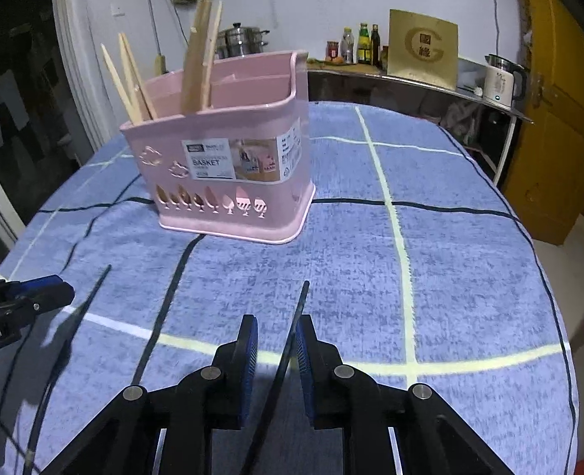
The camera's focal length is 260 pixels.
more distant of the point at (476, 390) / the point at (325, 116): the point at (325, 116)
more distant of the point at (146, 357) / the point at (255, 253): the point at (255, 253)
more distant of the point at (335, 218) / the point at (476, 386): the point at (335, 218)
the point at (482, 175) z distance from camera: 281 mm
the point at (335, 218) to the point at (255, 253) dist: 76 mm
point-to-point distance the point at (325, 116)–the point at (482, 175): 277 mm
